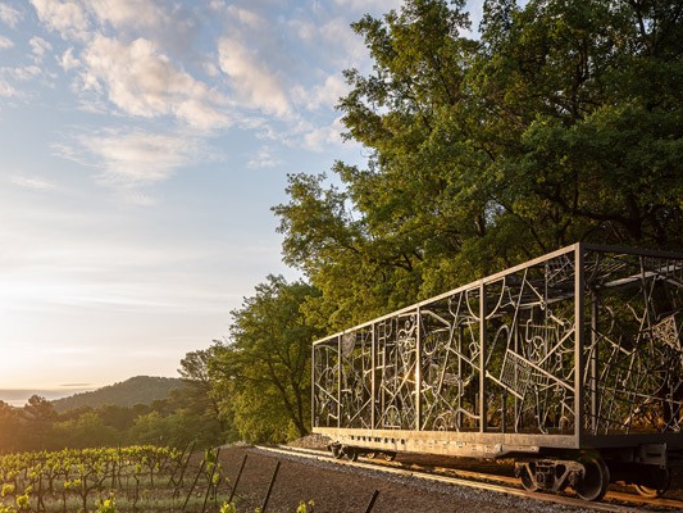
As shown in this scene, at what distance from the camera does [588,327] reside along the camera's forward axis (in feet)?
62.4

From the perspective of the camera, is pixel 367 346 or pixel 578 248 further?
pixel 367 346

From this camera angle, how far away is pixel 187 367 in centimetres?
5998

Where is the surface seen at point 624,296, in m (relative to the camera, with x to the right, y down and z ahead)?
(7.03, 1.00, 17.93)

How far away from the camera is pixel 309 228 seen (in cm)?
2580

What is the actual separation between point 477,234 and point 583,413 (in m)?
10.7

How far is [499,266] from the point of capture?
20.0 metres

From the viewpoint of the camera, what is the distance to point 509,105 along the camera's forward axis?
777 inches

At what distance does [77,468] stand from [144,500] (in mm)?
9653

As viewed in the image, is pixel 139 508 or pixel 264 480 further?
pixel 264 480

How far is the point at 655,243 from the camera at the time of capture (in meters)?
19.5

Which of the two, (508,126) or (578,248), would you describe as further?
(508,126)

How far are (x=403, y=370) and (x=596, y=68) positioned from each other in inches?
375

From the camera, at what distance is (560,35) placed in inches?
744

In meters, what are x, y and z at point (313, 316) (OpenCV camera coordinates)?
(-1.19, 2.51, 30.65)

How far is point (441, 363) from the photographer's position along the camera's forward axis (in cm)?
1637

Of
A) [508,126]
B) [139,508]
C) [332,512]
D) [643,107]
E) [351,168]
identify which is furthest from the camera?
[351,168]

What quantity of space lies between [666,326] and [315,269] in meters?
16.0

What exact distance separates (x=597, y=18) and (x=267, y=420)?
1245 inches

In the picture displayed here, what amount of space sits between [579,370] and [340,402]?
12699mm

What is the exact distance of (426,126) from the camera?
23276mm

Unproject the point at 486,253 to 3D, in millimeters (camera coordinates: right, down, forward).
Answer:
(3913, -88, 19526)

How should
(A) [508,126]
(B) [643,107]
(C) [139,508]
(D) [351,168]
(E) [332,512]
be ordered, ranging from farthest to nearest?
(D) [351,168] → (A) [508,126] → (B) [643,107] → (C) [139,508] → (E) [332,512]
